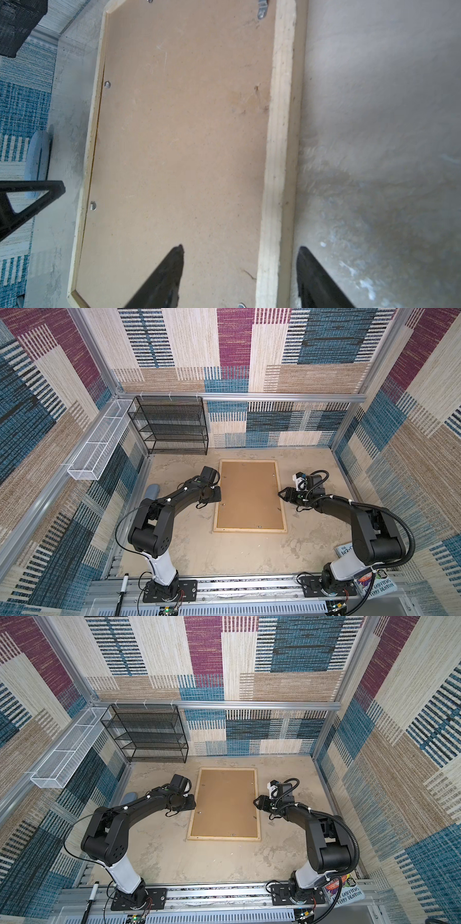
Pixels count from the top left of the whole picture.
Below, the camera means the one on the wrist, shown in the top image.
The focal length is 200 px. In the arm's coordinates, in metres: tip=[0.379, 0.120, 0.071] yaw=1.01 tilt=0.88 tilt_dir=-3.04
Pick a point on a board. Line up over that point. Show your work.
Board: at (182, 125)
Where the gripper would land: (276, 241)
Error right in the picture ≈ -0.100 m
Error up in the picture ≈ 0.088 m
Picture right, in the arm's axes = (cos(yaw), sin(yaw)) = (cos(1.01), sin(1.01)) = (0.532, 0.847)
Picture up, in the arm's axes = (-sin(yaw), cos(yaw)) = (-0.847, 0.532)
Move = error right × picture right + error up × picture up = -0.100 × (0.532, 0.847) + 0.088 × (-0.847, 0.532) = (-0.128, -0.038) m
New position = tip + move = (0.379, 0.120) + (-0.128, -0.038) = (0.251, 0.082) m
Distance to move = √((-0.128)² + (-0.038)²) = 0.134 m
Already lined up (within 0.02 m)? 0.134 ≥ 0.02, so no
